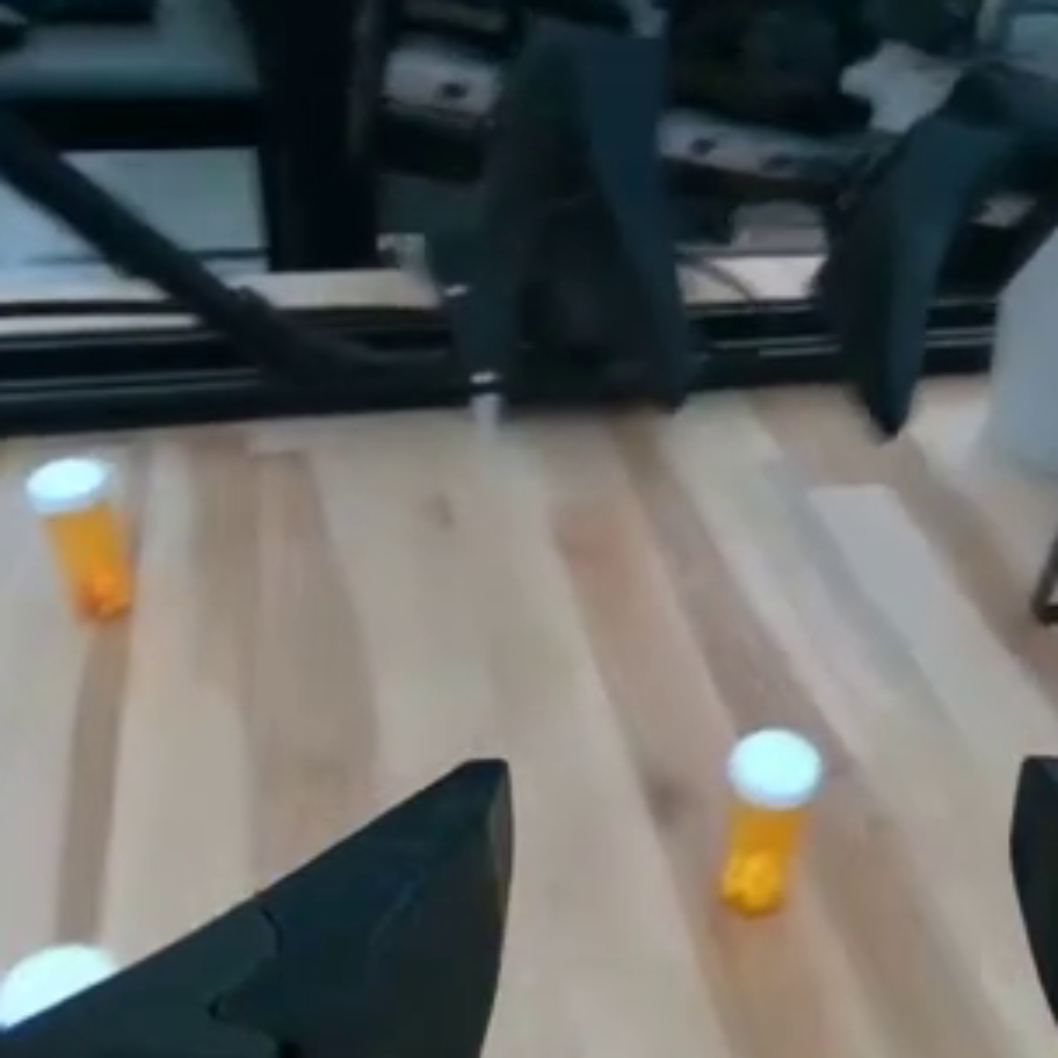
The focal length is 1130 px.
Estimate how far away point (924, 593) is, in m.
0.514
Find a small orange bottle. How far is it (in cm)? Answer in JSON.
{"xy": [71, 485], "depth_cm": 42.0}
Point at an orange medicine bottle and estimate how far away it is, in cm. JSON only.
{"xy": [774, 767], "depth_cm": 33.5}
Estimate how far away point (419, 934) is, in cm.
7.5
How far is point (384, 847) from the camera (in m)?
0.082
